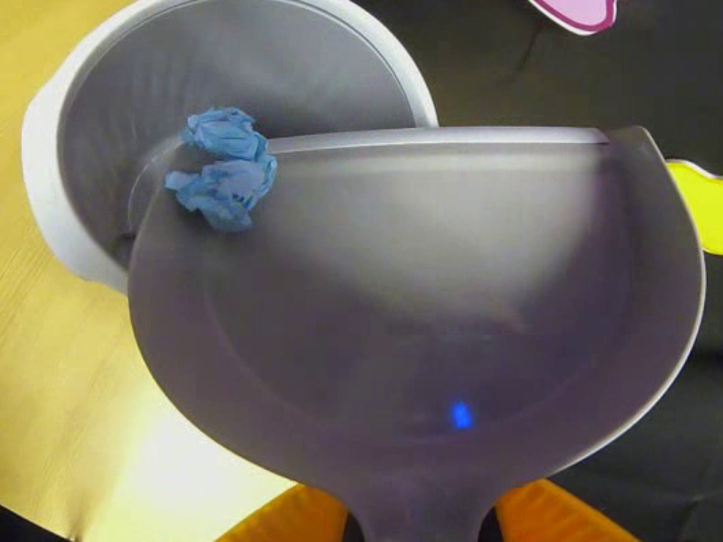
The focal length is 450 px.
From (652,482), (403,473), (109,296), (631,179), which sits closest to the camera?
(403,473)

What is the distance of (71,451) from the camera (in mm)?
352

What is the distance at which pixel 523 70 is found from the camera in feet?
1.079

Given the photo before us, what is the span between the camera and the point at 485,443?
0.139 meters

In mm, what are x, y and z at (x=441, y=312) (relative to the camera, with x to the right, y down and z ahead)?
(33, 20, 178)

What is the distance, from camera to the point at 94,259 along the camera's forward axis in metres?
0.187

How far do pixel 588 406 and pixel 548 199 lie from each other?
0.101 metres

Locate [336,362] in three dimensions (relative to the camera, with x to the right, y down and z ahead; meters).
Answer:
(-0.011, 0.043, 0.176)

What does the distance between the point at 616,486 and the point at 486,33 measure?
0.866 meters

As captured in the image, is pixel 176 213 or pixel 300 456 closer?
pixel 300 456

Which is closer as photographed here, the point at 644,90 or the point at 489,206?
the point at 489,206

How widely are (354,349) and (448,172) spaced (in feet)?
0.313

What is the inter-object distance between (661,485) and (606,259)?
2.512 feet

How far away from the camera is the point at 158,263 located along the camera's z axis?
16.6cm

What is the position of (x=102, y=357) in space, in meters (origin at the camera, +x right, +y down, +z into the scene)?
(-0.269, 0.099, 0.384)

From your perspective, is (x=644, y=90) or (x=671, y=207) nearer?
(x=671, y=207)

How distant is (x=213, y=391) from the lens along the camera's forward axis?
0.147 m

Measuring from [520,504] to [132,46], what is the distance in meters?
0.317

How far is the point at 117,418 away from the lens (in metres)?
0.380

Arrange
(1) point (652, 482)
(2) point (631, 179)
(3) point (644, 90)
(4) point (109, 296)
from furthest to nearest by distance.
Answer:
(1) point (652, 482), (4) point (109, 296), (3) point (644, 90), (2) point (631, 179)

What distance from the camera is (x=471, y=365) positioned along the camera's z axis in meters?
0.167

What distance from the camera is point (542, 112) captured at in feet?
1.193

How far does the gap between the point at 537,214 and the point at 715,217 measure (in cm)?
30.4
